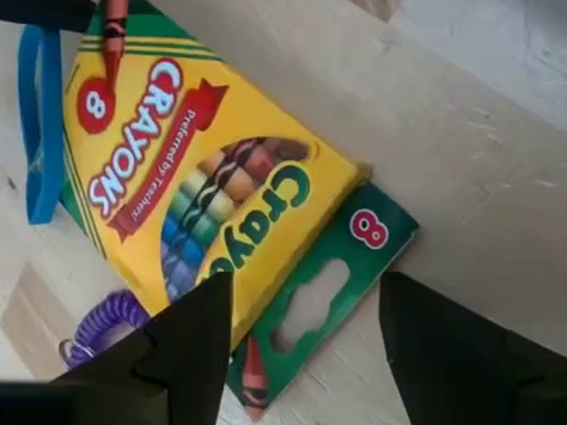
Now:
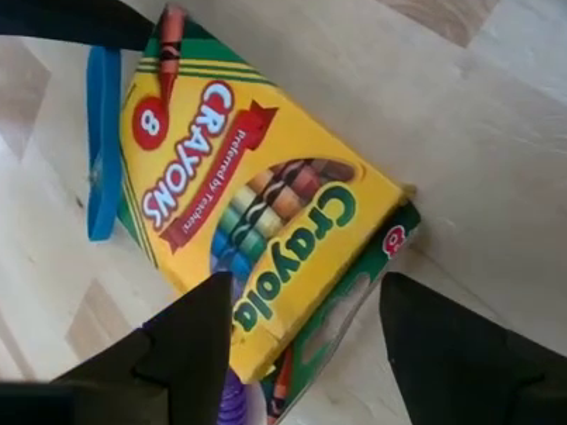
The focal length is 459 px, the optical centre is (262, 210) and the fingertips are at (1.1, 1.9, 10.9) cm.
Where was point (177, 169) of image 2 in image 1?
[125, 153]
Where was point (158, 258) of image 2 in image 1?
[106, 247]
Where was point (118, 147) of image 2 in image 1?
[62, 131]
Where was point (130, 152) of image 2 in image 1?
[74, 137]
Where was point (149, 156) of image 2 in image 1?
[95, 141]
